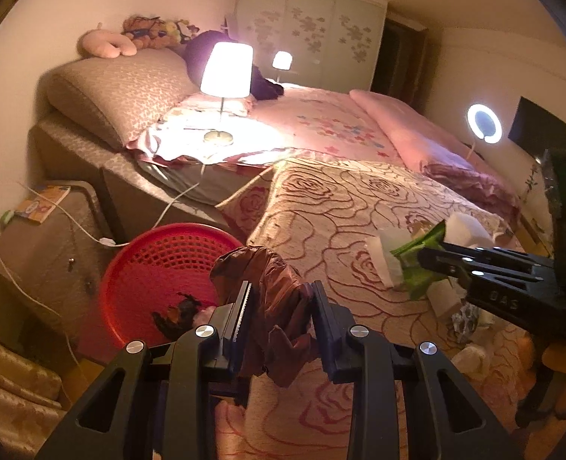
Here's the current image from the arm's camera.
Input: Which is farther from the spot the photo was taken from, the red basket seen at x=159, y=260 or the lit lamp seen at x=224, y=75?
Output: lit lamp
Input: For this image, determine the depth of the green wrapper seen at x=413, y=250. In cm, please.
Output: 17.8
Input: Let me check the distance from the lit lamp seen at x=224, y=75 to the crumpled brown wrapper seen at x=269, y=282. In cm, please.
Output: 71.9
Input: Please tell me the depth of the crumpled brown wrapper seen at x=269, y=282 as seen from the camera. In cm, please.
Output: 11.4
